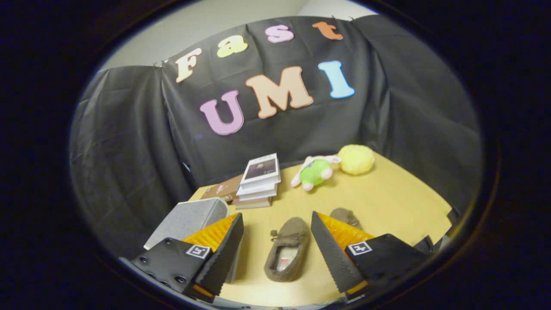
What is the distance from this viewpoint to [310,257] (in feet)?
0.926

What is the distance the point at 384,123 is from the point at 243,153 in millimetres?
1042

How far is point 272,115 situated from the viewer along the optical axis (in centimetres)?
86.5

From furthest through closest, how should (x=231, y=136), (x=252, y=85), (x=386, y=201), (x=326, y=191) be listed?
(x=231, y=136) → (x=252, y=85) → (x=326, y=191) → (x=386, y=201)

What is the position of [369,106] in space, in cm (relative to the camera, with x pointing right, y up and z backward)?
(60.2, 41.3, -73.7)

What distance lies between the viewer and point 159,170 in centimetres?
74.3

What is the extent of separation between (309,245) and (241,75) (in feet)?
3.522

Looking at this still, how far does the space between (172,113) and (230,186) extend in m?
0.839

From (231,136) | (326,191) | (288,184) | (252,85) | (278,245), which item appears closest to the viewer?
(278,245)

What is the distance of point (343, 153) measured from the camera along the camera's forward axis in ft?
2.039

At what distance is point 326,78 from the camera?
71.0cm

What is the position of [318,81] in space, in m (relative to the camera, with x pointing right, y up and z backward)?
(0.249, 0.570, -0.728)

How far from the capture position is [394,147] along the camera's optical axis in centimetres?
77.5

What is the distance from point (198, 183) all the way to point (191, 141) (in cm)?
40.4

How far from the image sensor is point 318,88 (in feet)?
2.469

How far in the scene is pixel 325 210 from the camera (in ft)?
1.467

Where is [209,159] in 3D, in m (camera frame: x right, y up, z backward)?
(-0.546, 0.009, -1.016)

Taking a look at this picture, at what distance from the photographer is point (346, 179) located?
0.577 meters

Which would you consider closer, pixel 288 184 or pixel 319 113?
pixel 288 184

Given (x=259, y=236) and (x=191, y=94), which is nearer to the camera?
(x=259, y=236)

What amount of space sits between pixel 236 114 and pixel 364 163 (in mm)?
835

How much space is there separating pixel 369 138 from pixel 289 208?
30.65 inches

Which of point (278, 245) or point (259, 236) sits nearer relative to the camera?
point (278, 245)
